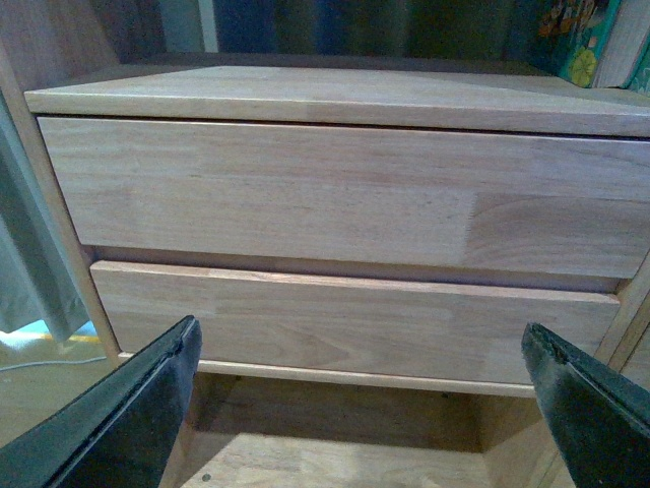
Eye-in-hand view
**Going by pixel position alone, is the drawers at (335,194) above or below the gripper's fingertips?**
Above.

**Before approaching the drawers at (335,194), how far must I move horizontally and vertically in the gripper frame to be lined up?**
0.1 centimetres right / 7.0 centimetres down.

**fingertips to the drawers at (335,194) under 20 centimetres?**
No.

